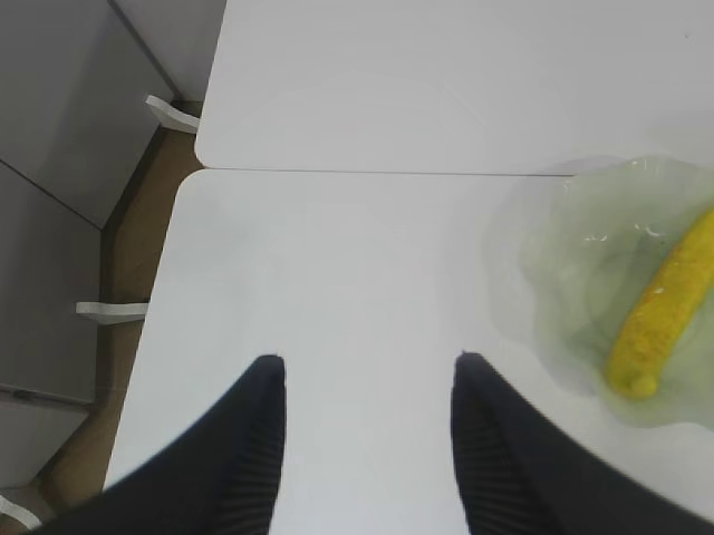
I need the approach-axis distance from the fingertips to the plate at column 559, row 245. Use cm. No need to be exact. 35 cm.
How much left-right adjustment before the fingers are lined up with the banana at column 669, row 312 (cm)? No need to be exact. Right: 24 cm.
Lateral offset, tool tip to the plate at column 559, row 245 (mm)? Right: 169 mm.
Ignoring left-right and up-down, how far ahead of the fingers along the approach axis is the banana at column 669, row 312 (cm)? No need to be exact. 28 cm.
